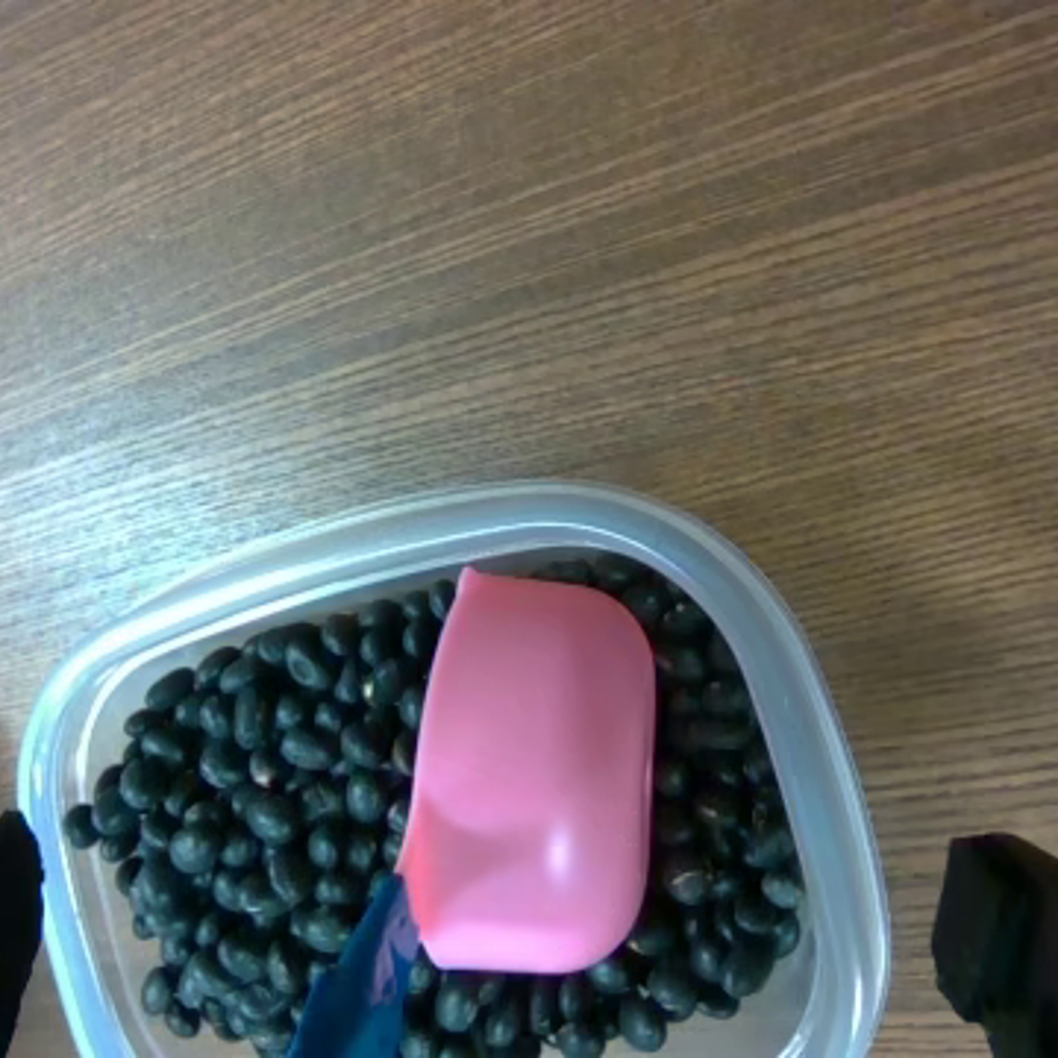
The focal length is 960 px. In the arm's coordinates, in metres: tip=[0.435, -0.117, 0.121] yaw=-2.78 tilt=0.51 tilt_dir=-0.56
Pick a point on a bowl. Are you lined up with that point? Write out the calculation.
Bowl: at (374, 553)
Going straight down, the gripper lands at: (647, 710)
Offset right in the image ≈ -0.049 m
Offset up in the image ≈ 0.027 m
Image right, in the arm's axes = (cos(yaw), sin(yaw)) = (cos(-2.78), sin(-2.78)) = (-0.935, -0.354)
Image up, in the arm's axes = (-sin(yaw), cos(yaw)) = (0.354, -0.935)
Move = offset right × image right + offset up × image up = -0.049 × (-0.935, -0.354) + 0.027 × (0.354, -0.935) = (0.055, -0.008) m
Target = tip + move = (0.435, -0.117) + (0.055, -0.008) = (0.490, -0.125) m
Length of the move = √(0.055² + (-0.008)²) = 0.056 m
Lined up (within 0.02 m)? 0.056 ≥ 0.02, so no
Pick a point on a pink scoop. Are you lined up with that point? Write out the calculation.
Pink scoop: at (524, 856)
Going straight down, the gripper lands at: (647, 710)
Offset right in the image ≈ -0.016 m
Offset up in the image ≈ -0.021 m
Image right, in the arm's axes = (cos(yaw), sin(yaw)) = (cos(-2.78), sin(-2.78)) = (-0.935, -0.354)
Image up, in the arm's axes = (-sin(yaw), cos(yaw)) = (0.354, -0.935)
Move = offset right × image right + offset up × image up = -0.016 × (-0.935, -0.354) + (-0.021) × (0.354, -0.935) = (0.008, 0.025) m
Target = tip + move = (0.435, -0.117) + (0.008, 0.025) = (0.443, -0.092) m
Length of the move = √(0.008² + 0.025²) = 0.026 m
Lined up (within 0.02 m)? 0.026 ≥ 0.02, so no
